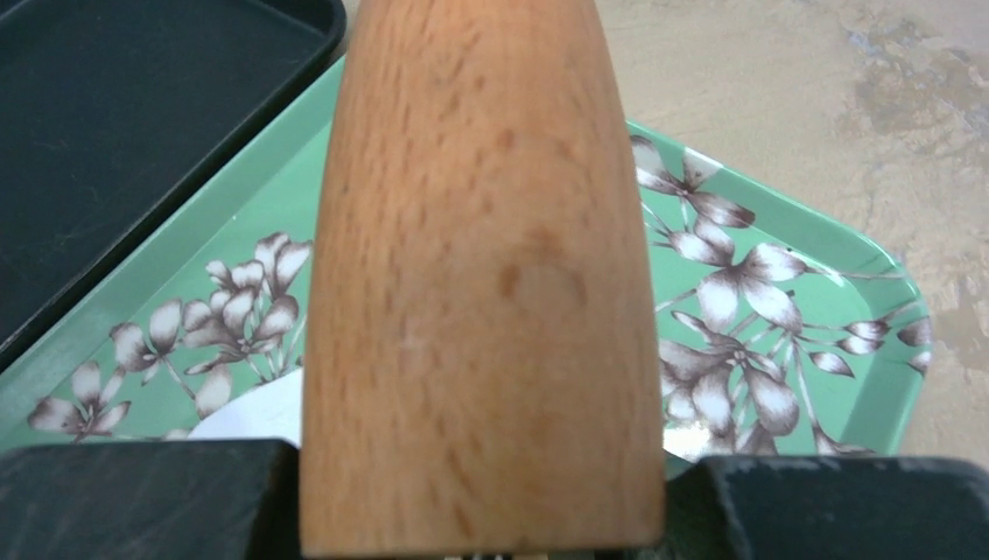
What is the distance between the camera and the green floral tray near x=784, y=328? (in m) 0.220 m
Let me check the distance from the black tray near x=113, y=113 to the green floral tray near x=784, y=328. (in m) 0.375 m
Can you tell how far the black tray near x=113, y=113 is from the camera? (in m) 0.290 m
